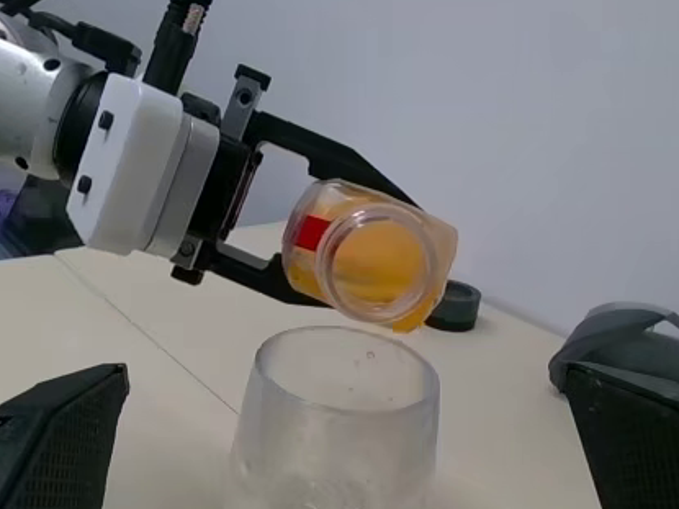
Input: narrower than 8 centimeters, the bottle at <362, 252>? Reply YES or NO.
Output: YES
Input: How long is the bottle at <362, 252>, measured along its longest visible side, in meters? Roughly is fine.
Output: 0.06 meters
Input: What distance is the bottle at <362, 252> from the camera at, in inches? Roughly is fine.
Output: 8 inches
